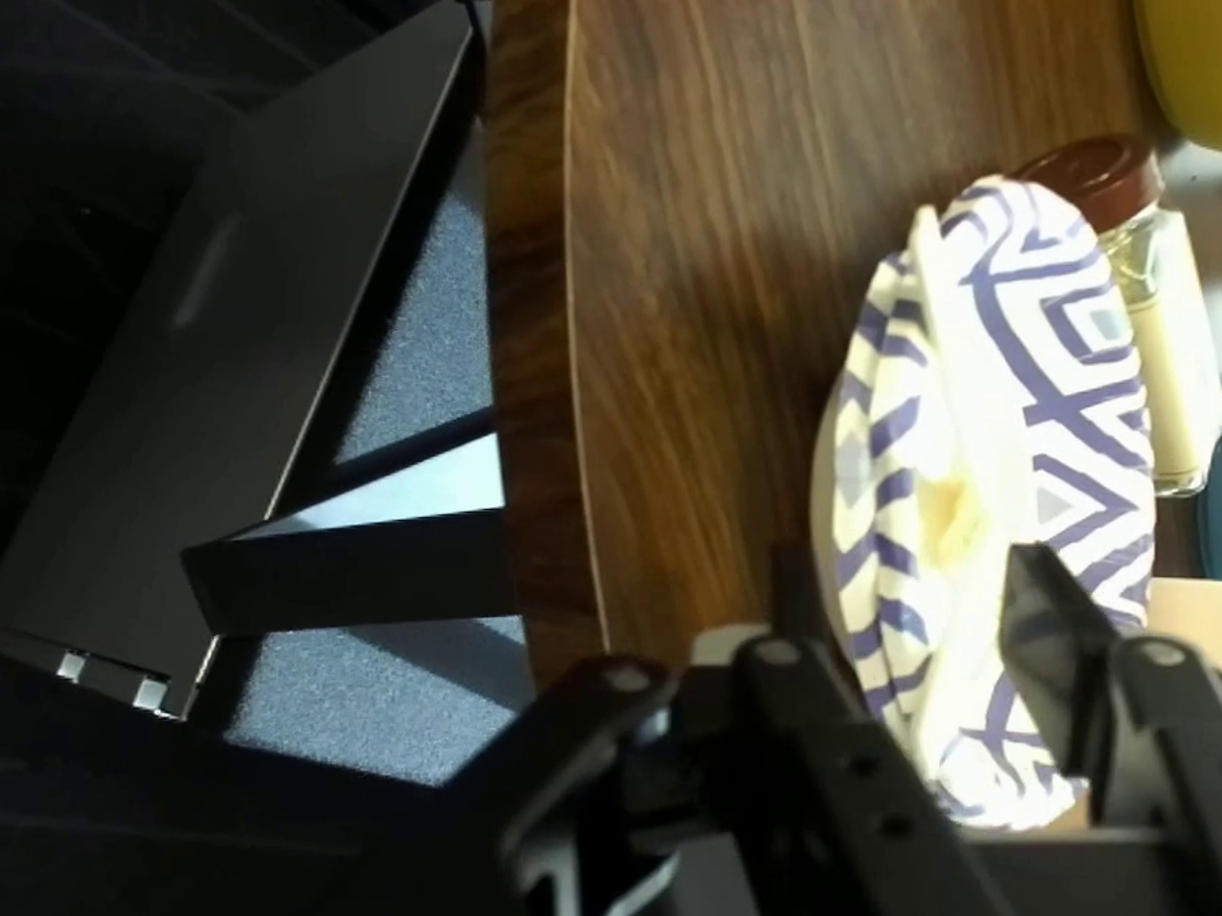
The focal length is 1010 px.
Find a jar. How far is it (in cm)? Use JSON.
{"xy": [1100, 173], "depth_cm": 27.2}
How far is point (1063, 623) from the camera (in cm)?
14.5
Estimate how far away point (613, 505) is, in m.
0.19
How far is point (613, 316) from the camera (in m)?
0.18
